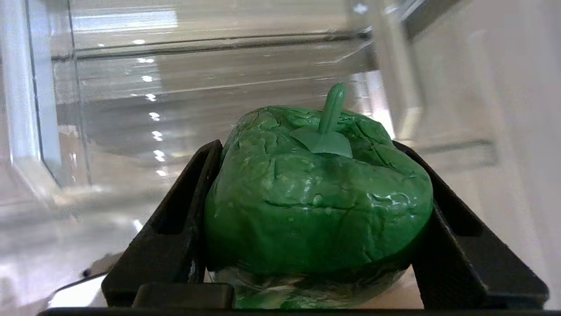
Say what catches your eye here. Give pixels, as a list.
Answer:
- green bell pepper (315,198)

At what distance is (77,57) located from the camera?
381mm
